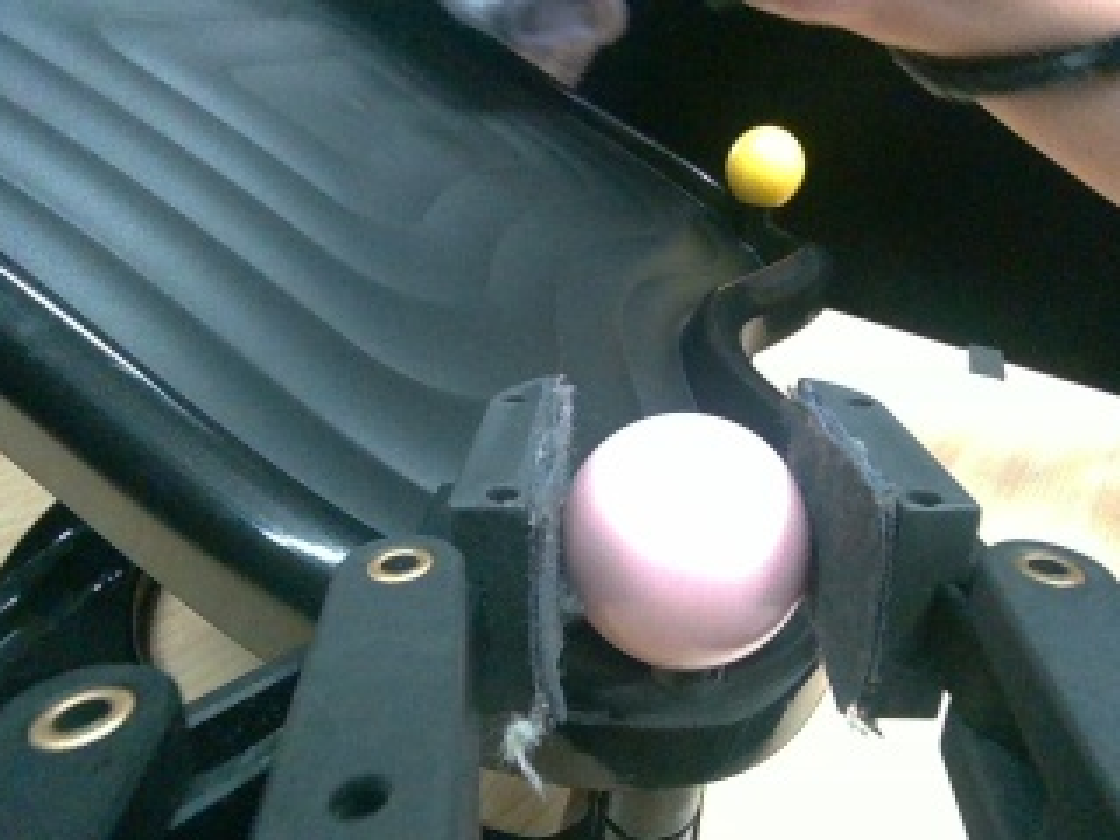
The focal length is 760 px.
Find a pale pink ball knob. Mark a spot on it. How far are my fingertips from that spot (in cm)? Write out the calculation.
Where the fingertips would meet: pixel (673, 471), depth ≈ 11.4 cm
Pale pink ball knob: pixel (684, 516), depth ≈ 8.5 cm
Forward = object depth - fingertip depth = 8.5 - 11.4 = -2.9 cm
Right of the fingertips ≈ -0.1 cm
Down from the fingertips ≈ 0.3 cm
Straight-line distance = sqrt(forward^2 + right^2 + down^2) = sqrt((-2.9)^2 + (-0.1)^2 + 0.3^2) = 2.9 cm
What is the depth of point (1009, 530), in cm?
33.1
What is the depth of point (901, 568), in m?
0.072
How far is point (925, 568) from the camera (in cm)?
7.2
